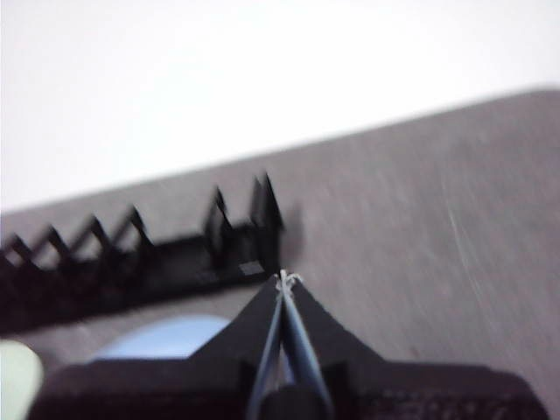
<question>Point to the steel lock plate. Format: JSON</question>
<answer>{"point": null}</answer>
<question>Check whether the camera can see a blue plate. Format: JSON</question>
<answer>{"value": true}</answer>
